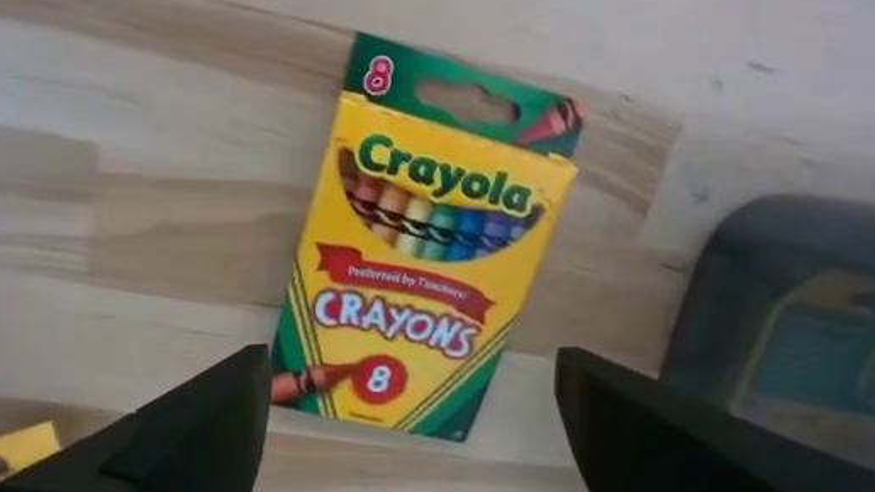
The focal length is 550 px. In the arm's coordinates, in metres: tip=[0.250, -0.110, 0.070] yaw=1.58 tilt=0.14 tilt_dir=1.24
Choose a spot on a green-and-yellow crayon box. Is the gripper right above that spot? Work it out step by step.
Green-and-yellow crayon box: at (440, 190)
Going straight down, the gripper lands at: (370, 251)
Error right in the picture ~ 0.021 m
Error up in the picture ~ 0.019 m
Picture right, in the arm's axes = (cos(yaw), sin(yaw)) = (cos(1.58), sin(1.58)) = (-0.009, 1.000)
Picture up, in the arm's axes = (-sin(yaw), cos(yaw)) = (-1.000, -0.009)
Move = error right * picture right + error up * picture up = 0.021 * (-0.009, 1.000) + 0.019 * (-1.000, -0.009) = (-0.019, 0.021) m
Target = tip + move = (0.250, -0.110) + (-0.019, 0.021) = (0.231, -0.089) m
Length of the move = sqrt((-0.019)**2 + 0.021**2) = 0.028 m
Lined up (within 0.02 m)? 0.028 >= 0.02, so no
